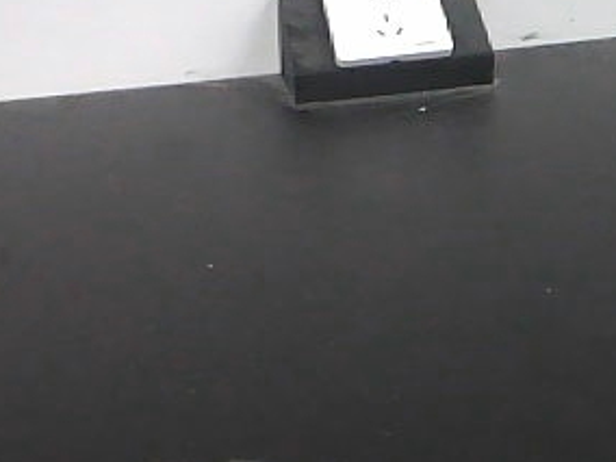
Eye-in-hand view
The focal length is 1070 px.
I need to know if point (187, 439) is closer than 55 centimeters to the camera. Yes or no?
Yes
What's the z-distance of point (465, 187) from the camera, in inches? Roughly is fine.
25
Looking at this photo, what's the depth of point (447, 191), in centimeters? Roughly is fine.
63
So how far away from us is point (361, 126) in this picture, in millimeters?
740
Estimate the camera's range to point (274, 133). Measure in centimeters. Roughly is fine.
74
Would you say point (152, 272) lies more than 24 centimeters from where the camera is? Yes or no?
Yes
